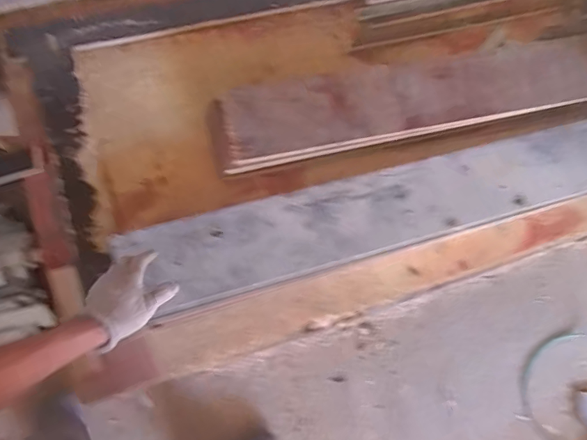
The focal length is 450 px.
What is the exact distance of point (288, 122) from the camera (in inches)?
35.01

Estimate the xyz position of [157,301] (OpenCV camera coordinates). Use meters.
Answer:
(-0.197, 0.119, 0.669)

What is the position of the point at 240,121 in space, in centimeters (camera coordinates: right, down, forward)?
(-10.1, -18.9, 87.8)

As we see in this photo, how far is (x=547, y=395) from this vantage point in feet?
4.850

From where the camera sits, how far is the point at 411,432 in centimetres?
143.1

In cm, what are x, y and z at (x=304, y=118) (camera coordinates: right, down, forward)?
(2.2, -20.1, 89.4)

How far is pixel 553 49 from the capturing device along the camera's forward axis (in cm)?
101.4

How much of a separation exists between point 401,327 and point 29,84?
1.216 meters

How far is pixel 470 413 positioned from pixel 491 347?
23.0 centimetres

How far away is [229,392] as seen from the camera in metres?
1.425

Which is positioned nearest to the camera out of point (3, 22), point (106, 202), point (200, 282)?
point (200, 282)

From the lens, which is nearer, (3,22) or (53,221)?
(53,221)

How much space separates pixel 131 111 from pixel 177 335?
0.457 meters

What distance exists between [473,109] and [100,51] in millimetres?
785

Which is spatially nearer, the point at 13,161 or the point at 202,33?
the point at 13,161

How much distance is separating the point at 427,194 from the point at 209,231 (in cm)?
42.6

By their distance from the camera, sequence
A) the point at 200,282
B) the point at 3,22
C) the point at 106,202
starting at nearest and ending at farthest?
1. the point at 200,282
2. the point at 106,202
3. the point at 3,22

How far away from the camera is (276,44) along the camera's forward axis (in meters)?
1.011

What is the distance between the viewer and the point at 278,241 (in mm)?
834

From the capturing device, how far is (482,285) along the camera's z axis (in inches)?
61.92

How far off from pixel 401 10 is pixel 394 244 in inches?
22.77

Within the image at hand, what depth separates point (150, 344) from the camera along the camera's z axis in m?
0.828

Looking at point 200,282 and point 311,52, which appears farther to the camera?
point 311,52
